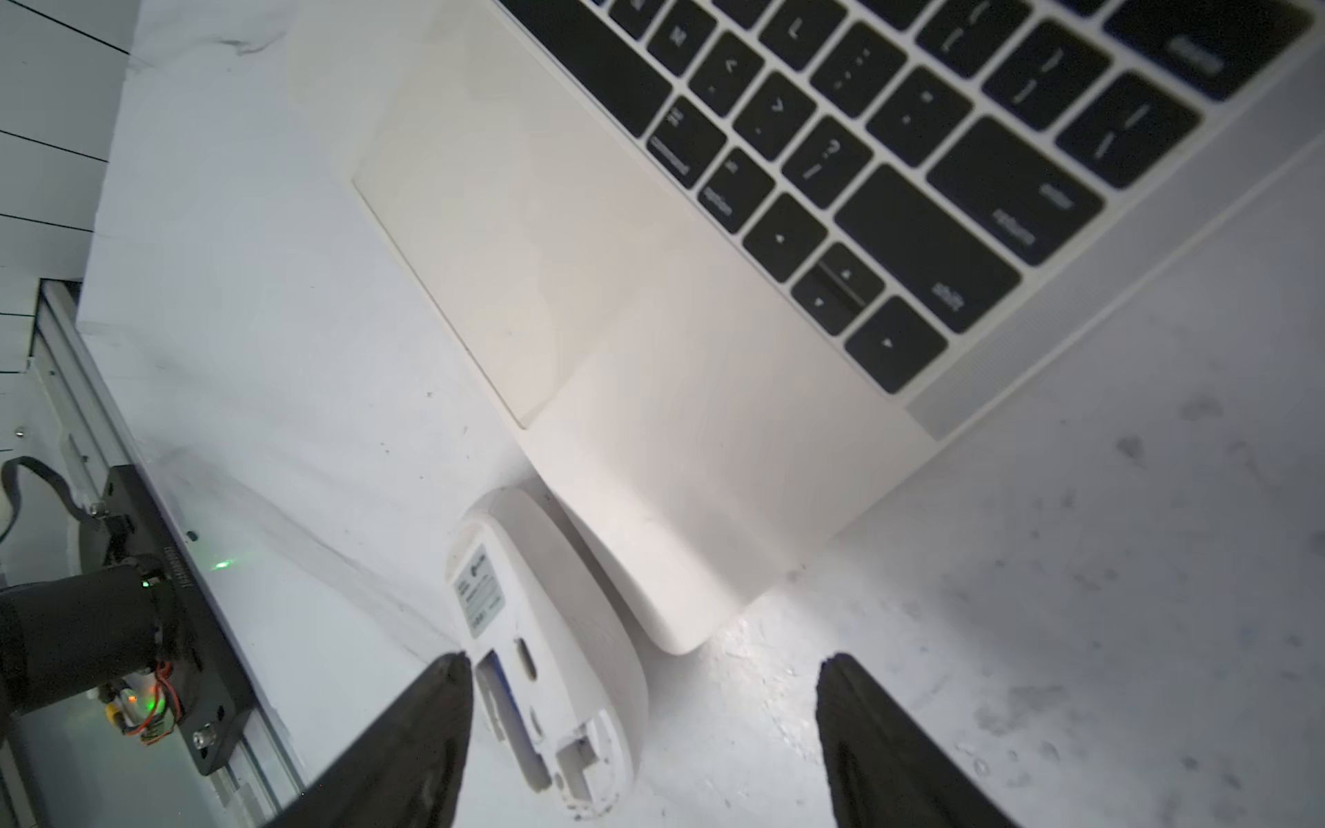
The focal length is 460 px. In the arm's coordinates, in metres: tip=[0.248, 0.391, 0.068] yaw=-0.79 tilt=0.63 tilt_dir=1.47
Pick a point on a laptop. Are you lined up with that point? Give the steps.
Laptop: at (756, 231)
Spot straight below the gripper: (719, 594)
Gap right in the picture ≈ 0.013 m
Gap up in the picture ≈ 0.098 m
Picture right, in the arm's axes = (cos(yaw), sin(yaw)) = (cos(-0.79), sin(-0.79)) = (0.704, -0.710)
Picture up, in the arm's axes = (-sin(yaw), cos(yaw)) = (0.710, 0.704)
Move = gap right × picture right + gap up × picture up = 0.013 × (0.704, -0.710) + 0.098 × (0.710, 0.704) = (0.079, 0.060) m
New position = tip + move = (0.248, 0.391) + (0.079, 0.060) = (0.327, 0.451) m
Length of the move = √(0.079² + 0.060²) = 0.099 m
Lined up (within 0.02 m)? 0.099 ≥ 0.02, so no
